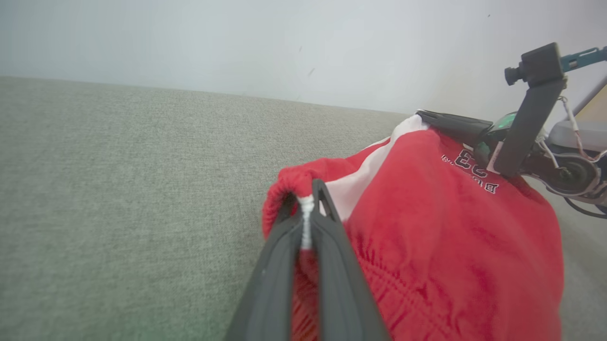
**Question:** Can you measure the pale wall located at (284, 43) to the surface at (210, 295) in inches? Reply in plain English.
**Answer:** Looks like 16.4 inches.

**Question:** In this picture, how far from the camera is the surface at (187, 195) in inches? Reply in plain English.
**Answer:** Around 5.2 inches.

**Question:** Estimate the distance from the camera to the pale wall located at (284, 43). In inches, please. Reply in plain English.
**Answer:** Maybe 15.5 inches.

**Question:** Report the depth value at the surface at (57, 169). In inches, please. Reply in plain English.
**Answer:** The surface at (57, 169) sits about 4.7 inches away.

